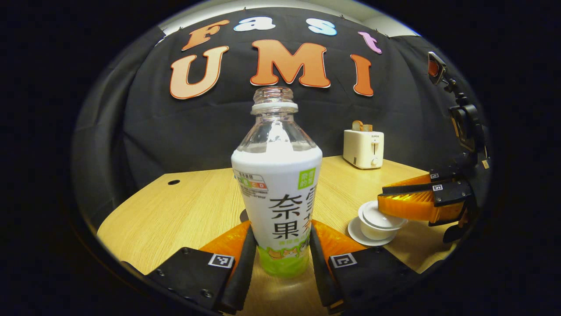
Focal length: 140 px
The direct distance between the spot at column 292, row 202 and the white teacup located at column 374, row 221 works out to 5.1 inches.
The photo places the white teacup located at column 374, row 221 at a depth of 5.0 inches.
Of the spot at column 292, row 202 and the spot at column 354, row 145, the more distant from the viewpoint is the spot at column 354, row 145.
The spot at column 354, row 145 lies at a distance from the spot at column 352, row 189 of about 9.6 inches.
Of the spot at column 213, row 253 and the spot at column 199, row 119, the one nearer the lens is the spot at column 213, row 253.
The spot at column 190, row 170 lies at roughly 21.4 inches from the camera.
